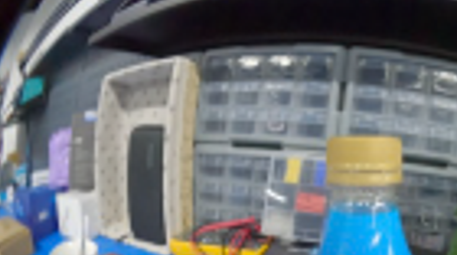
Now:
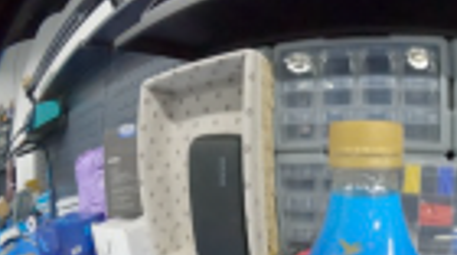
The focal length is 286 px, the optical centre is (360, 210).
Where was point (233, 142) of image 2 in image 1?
[158, 132]
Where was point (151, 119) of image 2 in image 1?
[108, 108]
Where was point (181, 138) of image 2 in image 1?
[129, 126]
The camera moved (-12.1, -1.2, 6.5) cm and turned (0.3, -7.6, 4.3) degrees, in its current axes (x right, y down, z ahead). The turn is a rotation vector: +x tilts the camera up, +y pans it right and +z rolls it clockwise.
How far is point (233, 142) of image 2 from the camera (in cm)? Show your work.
Match in image 1: (158, 132)
Lens distortion: too large to triangulate
Depth by eye ≈ 35.2 cm
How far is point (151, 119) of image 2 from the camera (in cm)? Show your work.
Match in image 1: (108, 108)
Lens distortion: too large to triangulate
Depth by eye ≈ 38.7 cm
